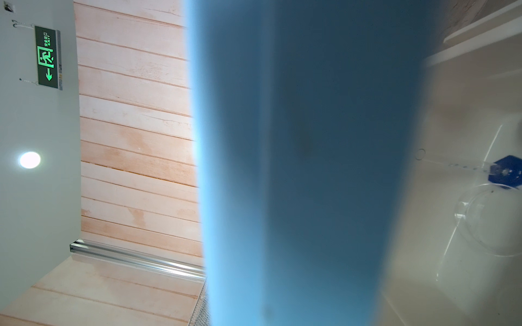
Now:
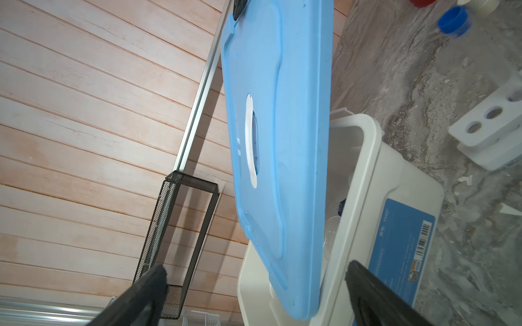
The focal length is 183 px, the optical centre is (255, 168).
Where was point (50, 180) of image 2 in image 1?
[155, 165]
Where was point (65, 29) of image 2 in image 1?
[142, 25]
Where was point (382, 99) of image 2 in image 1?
out of view
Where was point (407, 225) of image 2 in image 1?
out of view
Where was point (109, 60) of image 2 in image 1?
[179, 45]
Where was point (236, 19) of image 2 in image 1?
moved
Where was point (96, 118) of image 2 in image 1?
[177, 105]
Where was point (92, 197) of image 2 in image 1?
[185, 177]
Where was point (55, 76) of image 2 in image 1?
[142, 73]
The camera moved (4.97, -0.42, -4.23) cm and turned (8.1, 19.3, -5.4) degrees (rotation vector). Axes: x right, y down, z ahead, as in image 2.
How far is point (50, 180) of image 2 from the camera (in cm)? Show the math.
In image 1: (155, 165)
Lens distortion: small
Without the rotation = (155, 165) rotated by (-8.1, -19.3, 5.4) degrees = (51, 178)
Shift in y = 178 - 180 = -2 px, too small to triangulate
Estimated depth: about 49.9 cm
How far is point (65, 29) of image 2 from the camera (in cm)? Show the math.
In image 1: (142, 25)
Lens distortion: small, but non-square pixels can throw off triangulation
Estimated depth: about 47.2 cm
